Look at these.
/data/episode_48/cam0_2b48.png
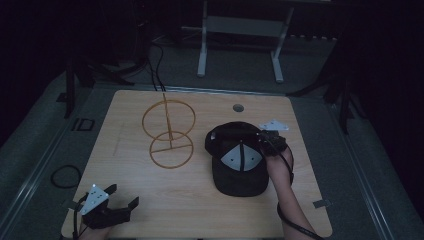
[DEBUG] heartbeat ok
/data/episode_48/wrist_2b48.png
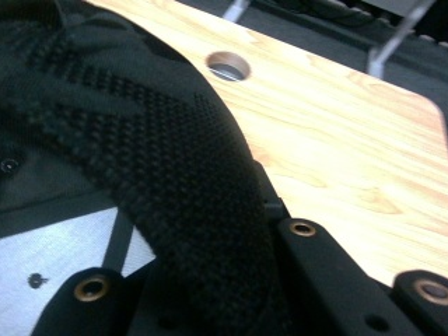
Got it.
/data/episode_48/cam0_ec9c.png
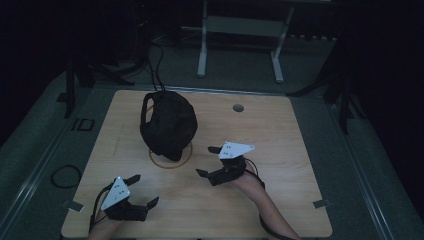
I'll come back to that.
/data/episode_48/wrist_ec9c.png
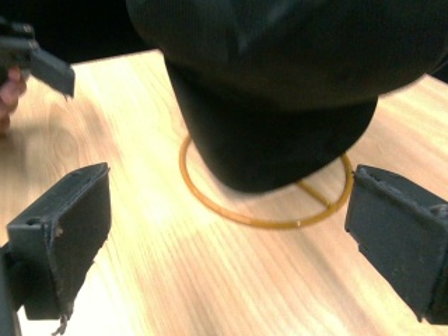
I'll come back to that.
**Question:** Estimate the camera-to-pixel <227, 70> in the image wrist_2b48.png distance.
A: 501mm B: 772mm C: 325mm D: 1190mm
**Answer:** C

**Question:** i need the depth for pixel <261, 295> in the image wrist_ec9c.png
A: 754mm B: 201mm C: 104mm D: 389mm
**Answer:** B

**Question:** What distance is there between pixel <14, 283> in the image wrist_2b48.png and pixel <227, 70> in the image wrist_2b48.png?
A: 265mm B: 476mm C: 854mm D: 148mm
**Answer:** A

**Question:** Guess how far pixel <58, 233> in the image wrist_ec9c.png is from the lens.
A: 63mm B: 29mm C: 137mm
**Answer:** A

